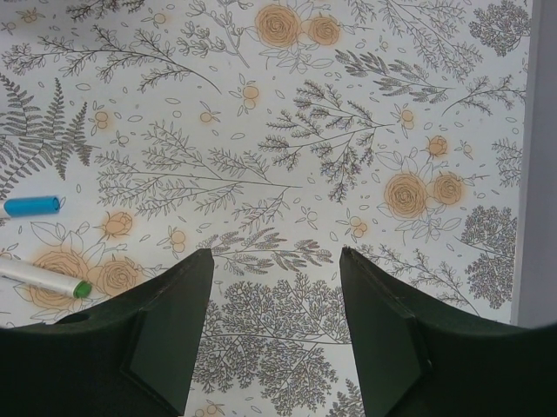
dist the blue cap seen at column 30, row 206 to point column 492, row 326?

~276 millimeters

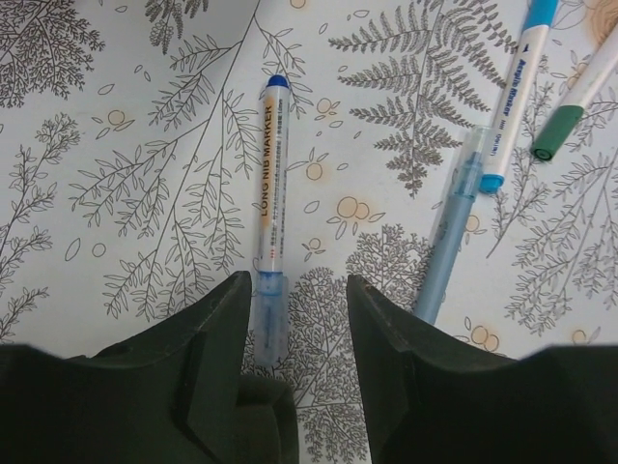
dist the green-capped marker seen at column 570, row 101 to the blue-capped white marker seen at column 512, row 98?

~35 millimeters

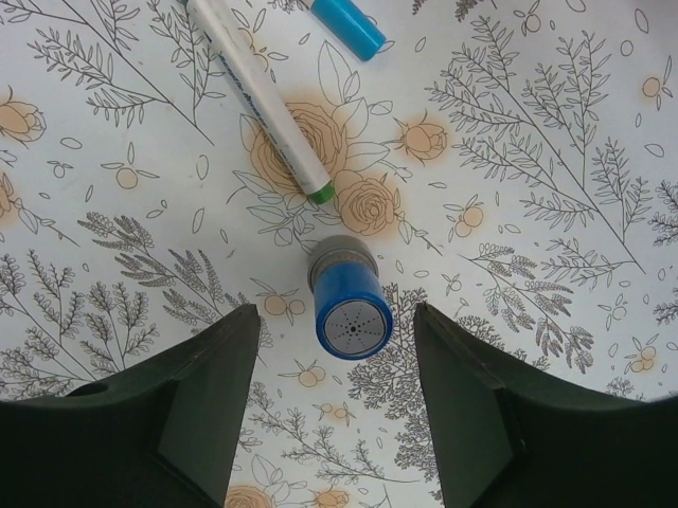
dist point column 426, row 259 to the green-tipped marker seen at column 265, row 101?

~105 millimeters

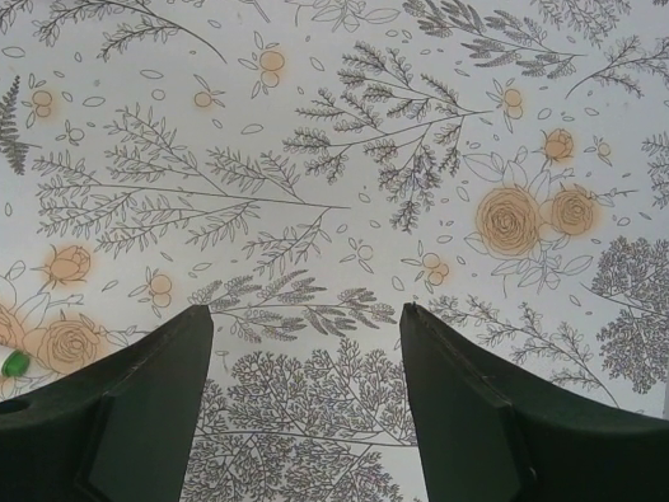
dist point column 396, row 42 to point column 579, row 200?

~139 millimeters

